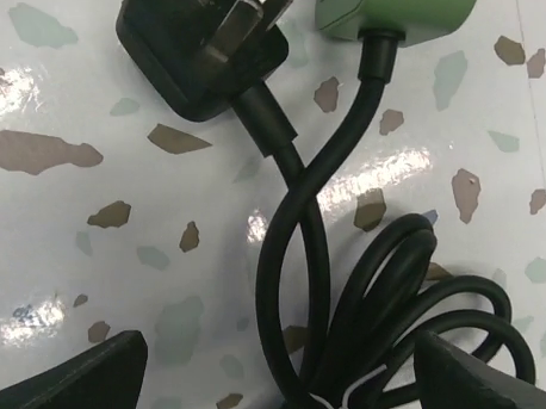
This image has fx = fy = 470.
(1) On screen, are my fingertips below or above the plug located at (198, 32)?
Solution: The fingertips appear below the plug located at (198, 32) in the image.
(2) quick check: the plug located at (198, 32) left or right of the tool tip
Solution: For the plug located at (198, 32), it's left.
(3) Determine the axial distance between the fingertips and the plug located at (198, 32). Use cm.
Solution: Approx. 3.1 centimeters.
